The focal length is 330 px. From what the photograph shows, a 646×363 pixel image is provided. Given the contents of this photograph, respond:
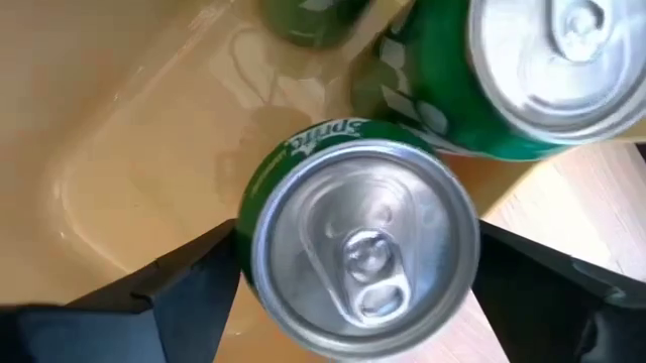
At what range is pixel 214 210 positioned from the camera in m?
0.196

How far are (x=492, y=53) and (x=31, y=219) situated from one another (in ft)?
0.726

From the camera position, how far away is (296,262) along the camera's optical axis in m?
0.078

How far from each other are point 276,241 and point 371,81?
90 millimetres

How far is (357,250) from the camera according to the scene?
0.253 feet

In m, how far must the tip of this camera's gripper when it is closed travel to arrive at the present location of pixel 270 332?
0.133

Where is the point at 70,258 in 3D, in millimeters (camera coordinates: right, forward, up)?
(-142, 181, -43)

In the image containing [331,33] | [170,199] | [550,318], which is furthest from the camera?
[170,199]

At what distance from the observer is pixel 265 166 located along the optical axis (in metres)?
0.087

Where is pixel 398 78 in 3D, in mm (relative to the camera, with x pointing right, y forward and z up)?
(24, 105, 33)

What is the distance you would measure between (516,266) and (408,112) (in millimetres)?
54

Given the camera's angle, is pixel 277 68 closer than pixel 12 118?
No

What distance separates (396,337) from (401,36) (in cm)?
8.6

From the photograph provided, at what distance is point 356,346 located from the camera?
8.1 centimetres

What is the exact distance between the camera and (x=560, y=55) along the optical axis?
7.8cm

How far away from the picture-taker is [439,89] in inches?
3.42

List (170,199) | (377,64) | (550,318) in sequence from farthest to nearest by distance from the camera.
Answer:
(170,199), (377,64), (550,318)

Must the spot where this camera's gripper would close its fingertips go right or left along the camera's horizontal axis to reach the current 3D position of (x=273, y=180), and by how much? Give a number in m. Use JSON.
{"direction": "left", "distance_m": 0.023}

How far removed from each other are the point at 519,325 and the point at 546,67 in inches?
2.49

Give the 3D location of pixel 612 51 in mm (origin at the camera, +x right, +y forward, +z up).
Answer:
(71, 79, 32)

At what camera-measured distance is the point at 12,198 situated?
0.161 meters

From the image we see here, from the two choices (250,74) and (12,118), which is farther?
(250,74)

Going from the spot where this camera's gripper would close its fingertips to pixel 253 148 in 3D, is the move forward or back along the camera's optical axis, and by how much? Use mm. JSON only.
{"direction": "forward", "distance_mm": 83}

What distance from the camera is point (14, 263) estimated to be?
156mm

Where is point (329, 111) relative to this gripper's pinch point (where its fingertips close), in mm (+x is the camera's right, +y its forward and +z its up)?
(-7, 84, 60)

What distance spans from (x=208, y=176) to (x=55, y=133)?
0.251 feet
